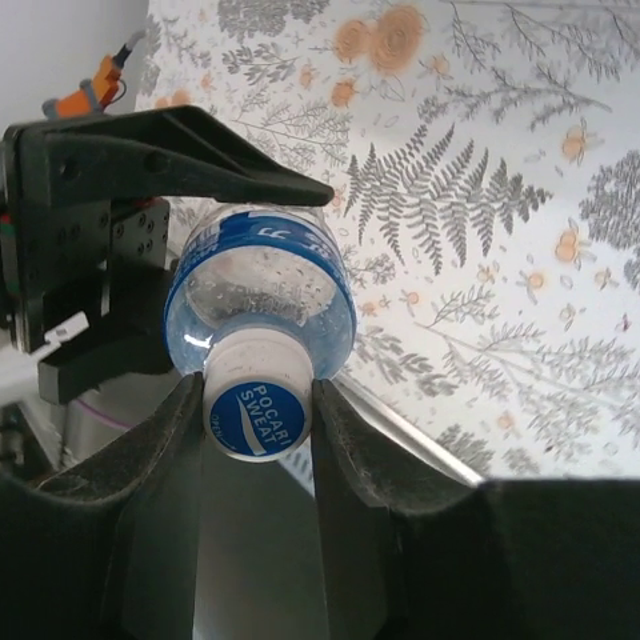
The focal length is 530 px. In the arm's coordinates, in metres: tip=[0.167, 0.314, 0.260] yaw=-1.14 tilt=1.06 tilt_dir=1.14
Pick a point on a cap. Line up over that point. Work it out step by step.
Cap: at (256, 407)
Spot straight below the gripper: (260, 385)
Gap right in the picture ≈ 0.025 m
Gap up in the picture ≈ 0.005 m, ignoring height (the point only appears below the landing spot because of the viewpoint)
Picture right, in the arm's axes = (cos(yaw), sin(yaw)) = (cos(-1.14), sin(-1.14)) = (0.418, -0.909)
Picture up, in the arm's axes = (-sin(yaw), cos(yaw)) = (0.909, 0.418)
Move = gap right × picture right + gap up × picture up = 0.025 × (0.418, -0.909) + 0.005 × (0.909, 0.418) = (0.015, -0.021) m
Goal = tip + move = (0.167, 0.314) + (0.015, -0.021) = (0.182, 0.293) m
Distance to move = √(0.015² + (-0.021)²) = 0.026 m
Lined up before the move (within 0.02 m)? 0.026 ≥ 0.02, so no
